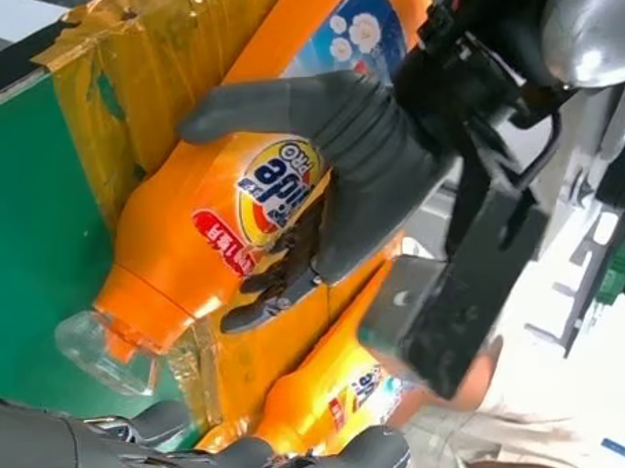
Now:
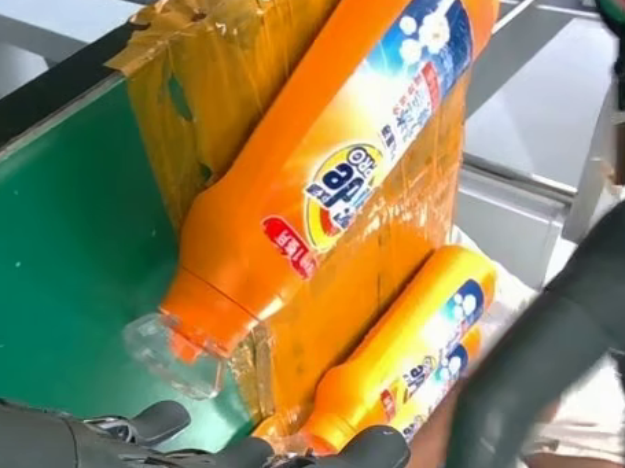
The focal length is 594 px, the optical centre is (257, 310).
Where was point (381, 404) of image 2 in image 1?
[329, 412]
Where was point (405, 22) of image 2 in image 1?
[336, 22]
